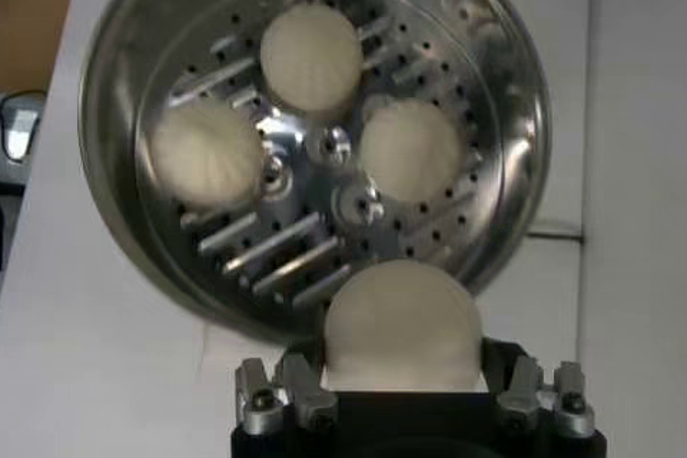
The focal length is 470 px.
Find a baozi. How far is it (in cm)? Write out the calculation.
Location: (401, 327)
Endpoints: (324, 326), (481, 326)
Size in the image = 481 - 324 = 157 px
Real size ≈ 7.6 cm
Depth = focal length * real size / size in the image = 470 * 7.6 / 157 = 22.8 cm
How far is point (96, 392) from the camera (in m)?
0.452
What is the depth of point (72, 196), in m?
0.477
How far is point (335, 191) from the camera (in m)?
0.357
